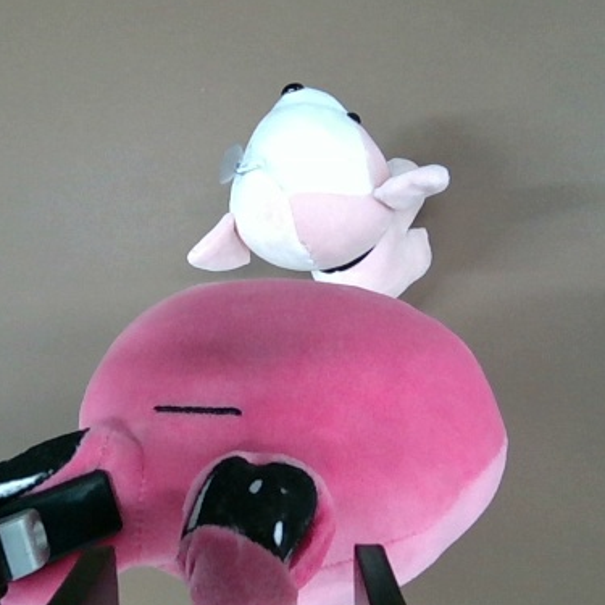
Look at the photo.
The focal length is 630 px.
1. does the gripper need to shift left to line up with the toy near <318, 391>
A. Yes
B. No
B
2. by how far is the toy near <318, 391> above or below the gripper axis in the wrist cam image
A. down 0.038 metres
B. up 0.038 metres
B
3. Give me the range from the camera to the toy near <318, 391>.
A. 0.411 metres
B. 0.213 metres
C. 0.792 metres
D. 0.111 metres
B
